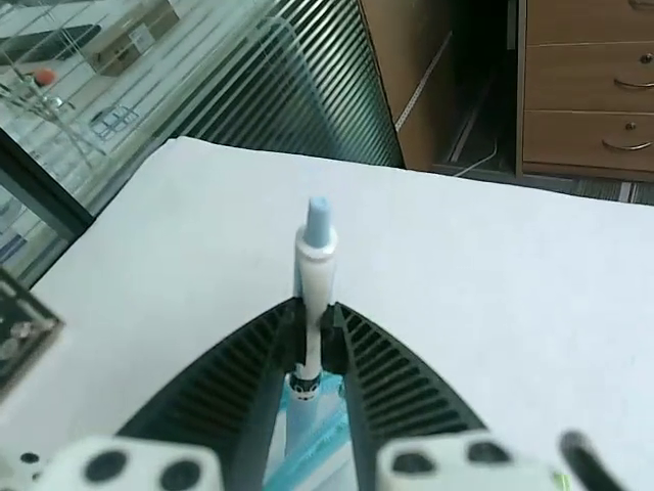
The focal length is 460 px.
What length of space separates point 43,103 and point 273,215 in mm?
353

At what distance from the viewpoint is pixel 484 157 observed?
165.4 cm

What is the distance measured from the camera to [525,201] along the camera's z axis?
1.551ft

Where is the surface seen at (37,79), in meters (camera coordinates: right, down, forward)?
(-0.402, -0.223, 0.617)

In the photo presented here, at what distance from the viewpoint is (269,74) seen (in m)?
0.97

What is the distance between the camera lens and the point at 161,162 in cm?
72.7

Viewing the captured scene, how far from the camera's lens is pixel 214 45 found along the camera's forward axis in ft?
2.78

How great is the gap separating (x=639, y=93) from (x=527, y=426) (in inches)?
45.43

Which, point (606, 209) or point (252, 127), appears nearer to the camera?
point (606, 209)

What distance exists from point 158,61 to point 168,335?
1.628ft

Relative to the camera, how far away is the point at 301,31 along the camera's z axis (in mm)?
1025

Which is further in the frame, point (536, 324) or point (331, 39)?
point (331, 39)

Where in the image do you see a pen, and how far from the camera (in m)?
(318, 251), 0.123 m

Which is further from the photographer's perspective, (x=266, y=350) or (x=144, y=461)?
(x=266, y=350)

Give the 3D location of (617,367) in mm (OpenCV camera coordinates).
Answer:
(211, 92, 347)

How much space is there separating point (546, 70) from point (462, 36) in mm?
611

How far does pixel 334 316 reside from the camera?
0.423ft

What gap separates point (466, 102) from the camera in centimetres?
187.0
